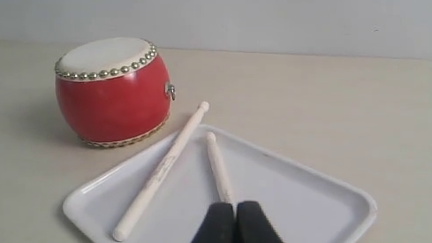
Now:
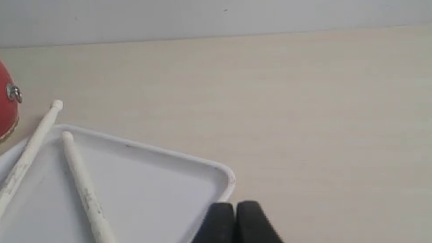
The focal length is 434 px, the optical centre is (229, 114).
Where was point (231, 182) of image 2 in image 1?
[373, 212]
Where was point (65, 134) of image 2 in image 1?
[209, 134]
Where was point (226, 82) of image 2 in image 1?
[370, 105]
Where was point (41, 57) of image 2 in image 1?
[191, 60]
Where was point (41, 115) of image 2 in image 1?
[189, 113]
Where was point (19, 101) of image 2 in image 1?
[173, 98]
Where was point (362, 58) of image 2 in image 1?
out of view
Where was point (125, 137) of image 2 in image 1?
[263, 146]
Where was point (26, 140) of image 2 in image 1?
[174, 134]
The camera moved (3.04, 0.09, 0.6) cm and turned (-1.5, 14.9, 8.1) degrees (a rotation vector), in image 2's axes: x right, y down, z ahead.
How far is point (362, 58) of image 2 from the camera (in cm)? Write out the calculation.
Match in image 1: out of view, so can't triangulate
Depth ≈ 59.2 cm
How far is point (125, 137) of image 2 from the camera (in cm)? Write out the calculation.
Match in image 1: (263, 146)
Lens distortion: small
Without the rotation = (263, 146) rotated by (1.5, -14.9, -8.1) degrees = (153, 138)
Disparity in x = 153 - 125 = 28 px
Pixels from centre = 153 - 229 = -76 px
Depth = (focal length · move right - pixels from centre · move ahead) / disparity = (434 · 3.04 - (-76) · 0.6) / 28 = (1319.36 - (-45.6)) / 28 = 1364.96 / 28 = 48.7 cm
